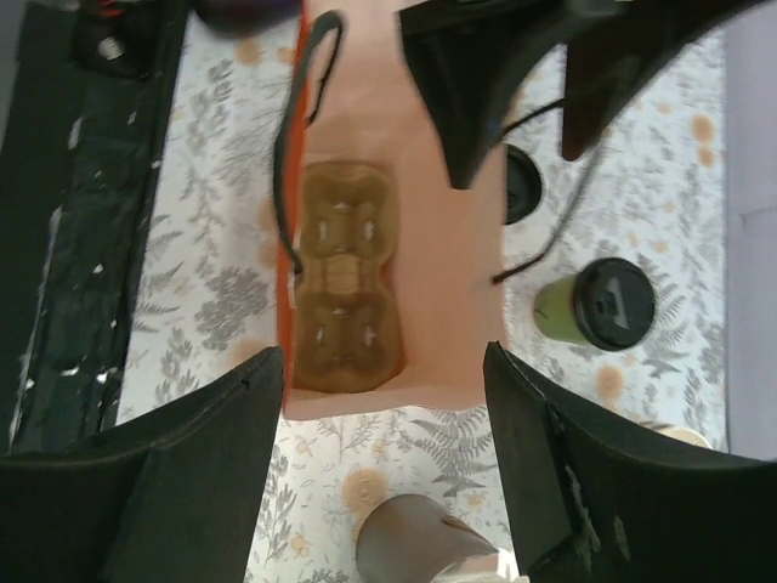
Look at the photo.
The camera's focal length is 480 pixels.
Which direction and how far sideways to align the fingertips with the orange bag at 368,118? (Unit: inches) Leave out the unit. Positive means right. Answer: -0.7
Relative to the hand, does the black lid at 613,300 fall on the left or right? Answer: right
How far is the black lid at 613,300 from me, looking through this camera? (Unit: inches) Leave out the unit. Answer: 17.4
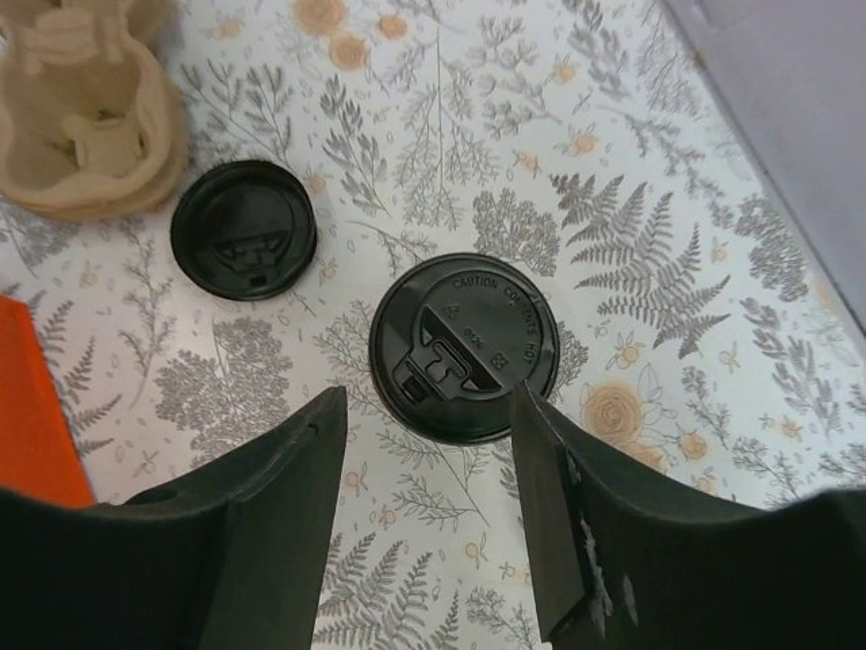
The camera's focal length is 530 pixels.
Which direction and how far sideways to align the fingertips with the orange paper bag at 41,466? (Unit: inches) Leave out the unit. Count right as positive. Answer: -9.0
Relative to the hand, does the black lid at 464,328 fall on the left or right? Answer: right
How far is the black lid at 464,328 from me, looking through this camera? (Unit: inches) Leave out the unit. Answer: 9.5
